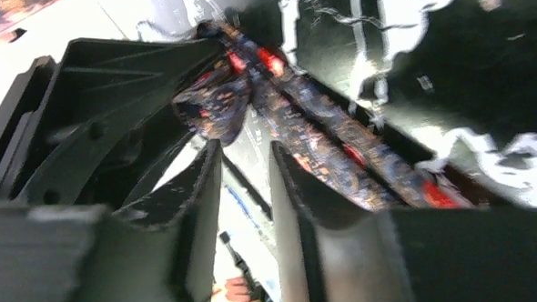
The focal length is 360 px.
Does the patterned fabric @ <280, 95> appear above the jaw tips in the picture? yes
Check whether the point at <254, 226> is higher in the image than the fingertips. no
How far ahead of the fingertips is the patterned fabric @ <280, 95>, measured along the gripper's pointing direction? around 0.030 m
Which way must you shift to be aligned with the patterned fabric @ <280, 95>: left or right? right
